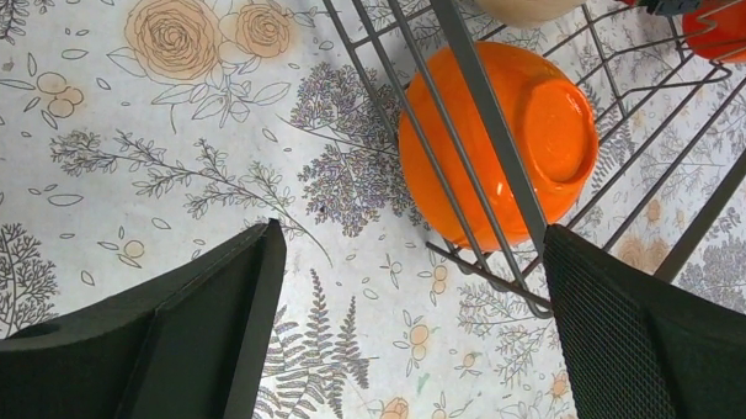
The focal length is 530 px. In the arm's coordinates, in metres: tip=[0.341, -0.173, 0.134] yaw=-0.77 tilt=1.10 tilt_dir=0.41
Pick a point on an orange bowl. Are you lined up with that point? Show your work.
Orange bowl: at (547, 109)
Spot straight below the gripper: (254, 223)
Offset right in the image ~ 0.113 m
Offset up in the image ~ 0.055 m
Image right, in the arm's axes = (cos(yaw), sin(yaw)) = (cos(-0.77), sin(-0.77)) = (0.718, -0.696)
Image up, in the arm's axes = (-sin(yaw), cos(yaw)) = (0.696, 0.718)
Move = offset right * image right + offset up * image up = 0.113 * (0.718, -0.696) + 0.055 * (0.696, 0.718) = (0.119, -0.039) m
Target = tip + move = (0.341, -0.173) + (0.119, -0.039) = (0.460, -0.212) m
Length of the move = sqrt(0.119**2 + (-0.039)**2) = 0.125 m
Lined up (within 0.02 m)? 0.125 >= 0.02, so no
